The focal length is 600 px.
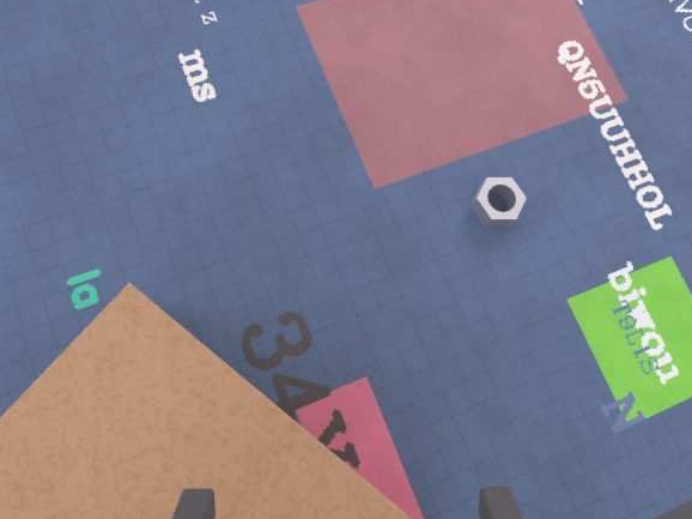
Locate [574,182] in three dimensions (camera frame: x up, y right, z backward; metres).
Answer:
(0.035, 0.105, -0.276)

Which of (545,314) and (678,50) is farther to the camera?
(678,50)

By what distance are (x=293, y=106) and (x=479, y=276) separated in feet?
0.370

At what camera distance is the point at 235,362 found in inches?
9.55

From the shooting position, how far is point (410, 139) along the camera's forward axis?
274 mm

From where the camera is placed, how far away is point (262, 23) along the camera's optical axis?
28.3 cm

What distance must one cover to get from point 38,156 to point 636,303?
0.266m

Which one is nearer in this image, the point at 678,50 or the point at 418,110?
the point at 418,110

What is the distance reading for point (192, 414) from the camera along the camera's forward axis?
0.190m

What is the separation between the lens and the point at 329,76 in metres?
0.279

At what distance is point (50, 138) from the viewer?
25.9 cm

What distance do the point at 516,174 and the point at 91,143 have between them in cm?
18.8

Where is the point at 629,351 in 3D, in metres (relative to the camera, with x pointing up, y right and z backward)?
(-0.040, 0.122, -0.258)

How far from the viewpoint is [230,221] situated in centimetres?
25.7

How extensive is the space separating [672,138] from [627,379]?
12.0cm

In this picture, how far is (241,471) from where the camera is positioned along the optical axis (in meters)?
0.187
